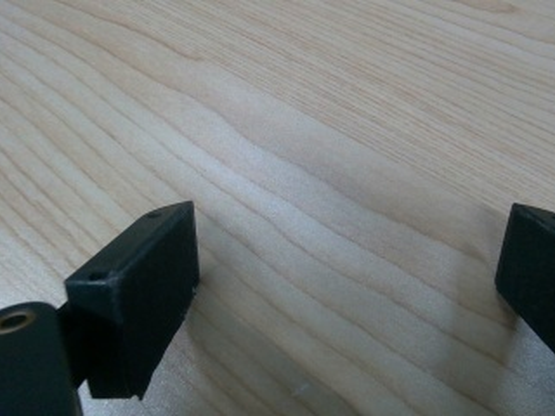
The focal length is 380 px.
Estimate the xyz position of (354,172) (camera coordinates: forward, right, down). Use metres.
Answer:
(0.116, 0.024, -0.011)

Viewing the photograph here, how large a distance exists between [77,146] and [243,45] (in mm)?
69

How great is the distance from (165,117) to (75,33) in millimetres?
61

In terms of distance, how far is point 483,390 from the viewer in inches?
3.39

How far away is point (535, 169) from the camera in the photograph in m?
0.11

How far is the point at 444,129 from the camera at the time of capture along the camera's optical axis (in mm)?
121

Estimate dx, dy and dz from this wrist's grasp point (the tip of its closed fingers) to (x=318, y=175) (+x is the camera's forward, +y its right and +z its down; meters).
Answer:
(0.006, -0.006, -0.016)

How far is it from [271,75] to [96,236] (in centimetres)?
7.9

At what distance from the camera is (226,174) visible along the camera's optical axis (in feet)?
0.39

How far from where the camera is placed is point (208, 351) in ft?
0.32

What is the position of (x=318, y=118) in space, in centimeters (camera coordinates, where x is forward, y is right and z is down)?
(12.7, 1.4, -3.0)

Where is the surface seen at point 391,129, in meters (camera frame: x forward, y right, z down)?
(0.123, 0.038, -0.026)

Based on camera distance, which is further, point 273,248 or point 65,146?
point 65,146

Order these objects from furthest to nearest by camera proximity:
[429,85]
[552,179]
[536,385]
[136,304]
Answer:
[429,85] → [552,179] → [536,385] → [136,304]

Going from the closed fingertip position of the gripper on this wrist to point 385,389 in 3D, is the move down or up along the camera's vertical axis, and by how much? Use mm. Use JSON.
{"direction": "down", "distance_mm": 37}

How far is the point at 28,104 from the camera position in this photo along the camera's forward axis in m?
0.14

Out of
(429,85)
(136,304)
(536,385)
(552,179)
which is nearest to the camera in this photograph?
(136,304)

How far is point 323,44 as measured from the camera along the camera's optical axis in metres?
0.14

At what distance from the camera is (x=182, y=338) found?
3.88 inches

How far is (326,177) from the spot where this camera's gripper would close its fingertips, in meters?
0.02

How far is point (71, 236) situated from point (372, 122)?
99mm

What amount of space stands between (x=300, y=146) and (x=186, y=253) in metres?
0.06

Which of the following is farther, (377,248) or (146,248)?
(377,248)

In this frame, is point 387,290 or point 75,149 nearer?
point 387,290

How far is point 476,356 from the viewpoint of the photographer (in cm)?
9.0

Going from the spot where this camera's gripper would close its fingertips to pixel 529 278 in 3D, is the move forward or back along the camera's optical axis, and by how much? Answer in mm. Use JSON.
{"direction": "back", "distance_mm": 35}

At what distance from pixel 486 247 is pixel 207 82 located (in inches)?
4.24
